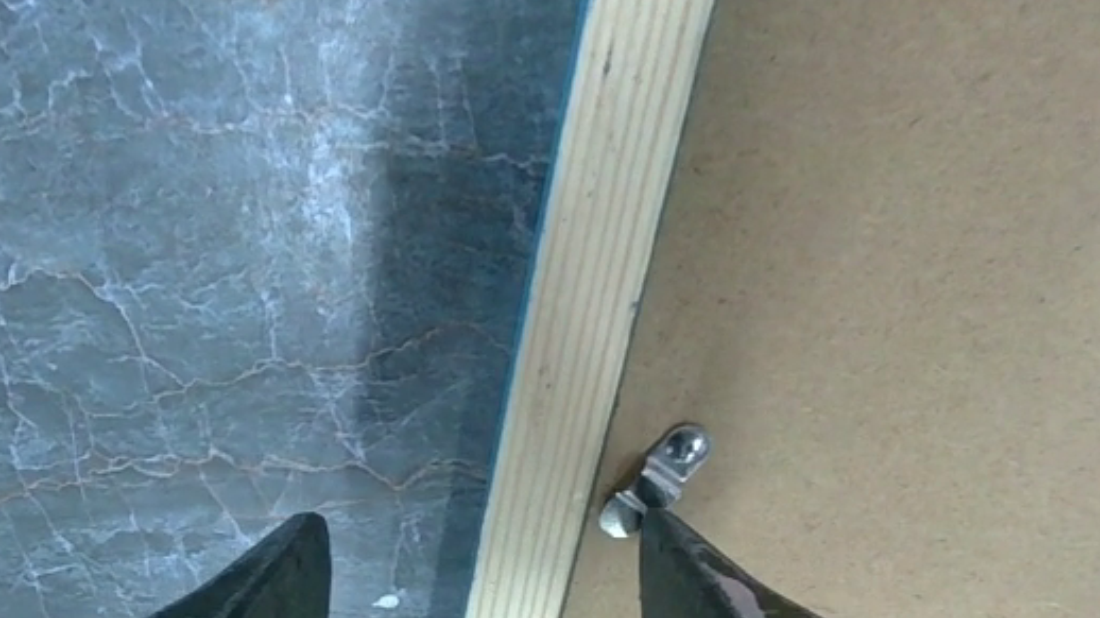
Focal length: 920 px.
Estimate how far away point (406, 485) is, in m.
0.164
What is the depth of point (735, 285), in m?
0.143
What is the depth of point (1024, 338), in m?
0.145
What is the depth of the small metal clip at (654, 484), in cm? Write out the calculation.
True size ≈ 2.5 cm
Edges: (612, 535), (701, 429)
Size in the image = sqrt((701 - 612)^2 + (535 - 429)^2) = 138 px
Distance from the camera = focal length * true size / size in the image = 920 * 2.5 / 138 = 16.7 cm
